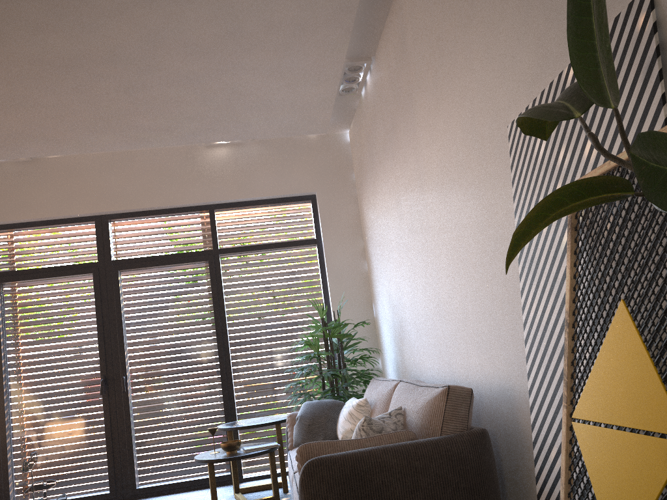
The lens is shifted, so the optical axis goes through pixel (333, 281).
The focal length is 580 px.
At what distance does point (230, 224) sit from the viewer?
20.6 feet

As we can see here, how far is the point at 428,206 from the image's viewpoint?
3797 mm

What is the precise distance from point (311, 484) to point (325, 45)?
3.19 metres

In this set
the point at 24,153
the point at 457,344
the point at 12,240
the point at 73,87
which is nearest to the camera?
the point at 457,344

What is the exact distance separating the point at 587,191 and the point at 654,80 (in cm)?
97

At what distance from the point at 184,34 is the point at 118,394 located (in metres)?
3.59

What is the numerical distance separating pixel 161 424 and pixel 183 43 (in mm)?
3695

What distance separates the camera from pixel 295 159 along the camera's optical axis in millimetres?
6269

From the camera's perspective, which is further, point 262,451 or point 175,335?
point 175,335

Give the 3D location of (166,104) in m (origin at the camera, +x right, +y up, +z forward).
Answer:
(-1.42, 1.51, 4.90)

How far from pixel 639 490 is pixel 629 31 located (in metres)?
1.27

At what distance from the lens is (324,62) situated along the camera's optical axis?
14.9 feet

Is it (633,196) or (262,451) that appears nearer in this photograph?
(633,196)

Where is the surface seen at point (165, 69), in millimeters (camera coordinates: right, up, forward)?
(-1267, 1599, 4341)

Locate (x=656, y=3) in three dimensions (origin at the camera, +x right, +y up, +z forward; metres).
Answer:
(0.88, 0.76, 1.57)

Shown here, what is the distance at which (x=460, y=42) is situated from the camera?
2.95 m

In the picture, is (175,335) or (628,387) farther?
(175,335)

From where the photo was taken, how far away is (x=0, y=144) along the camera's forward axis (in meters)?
5.25

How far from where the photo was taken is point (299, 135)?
6287mm

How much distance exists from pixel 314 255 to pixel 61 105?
111 inches

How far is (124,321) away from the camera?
19.6 feet

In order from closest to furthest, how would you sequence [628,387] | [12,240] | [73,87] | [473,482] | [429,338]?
[628,387]
[473,482]
[429,338]
[73,87]
[12,240]

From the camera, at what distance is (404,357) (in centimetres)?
499
